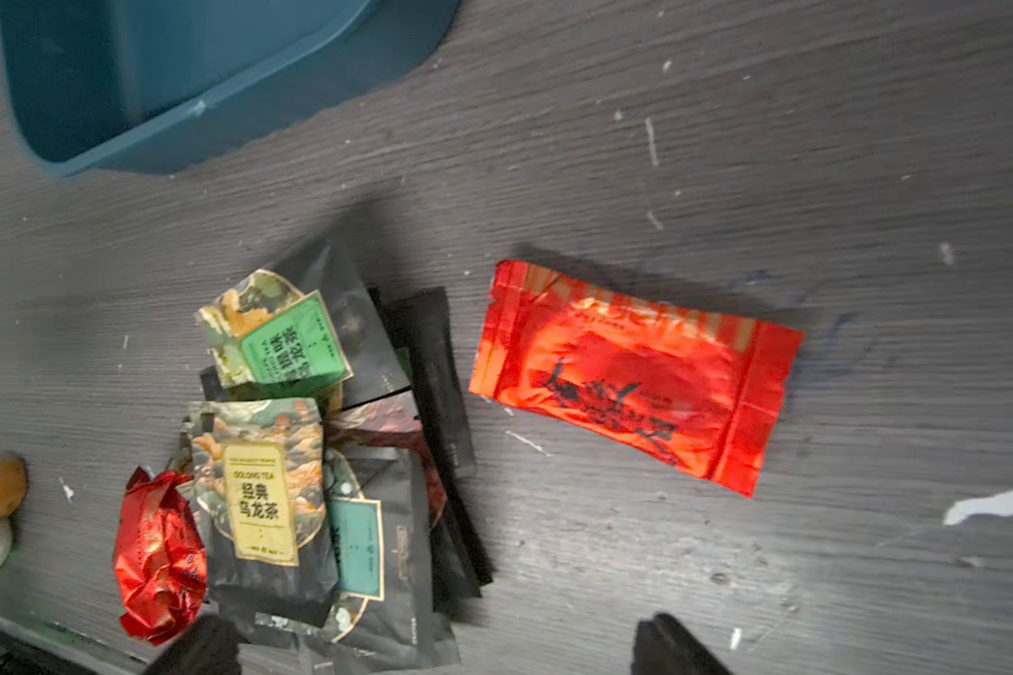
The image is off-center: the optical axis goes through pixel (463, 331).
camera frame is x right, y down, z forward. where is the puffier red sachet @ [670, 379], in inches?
3.0, 0.6, 7.3

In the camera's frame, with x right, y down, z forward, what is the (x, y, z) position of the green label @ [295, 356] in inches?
-2.8, 0.4, 9.4

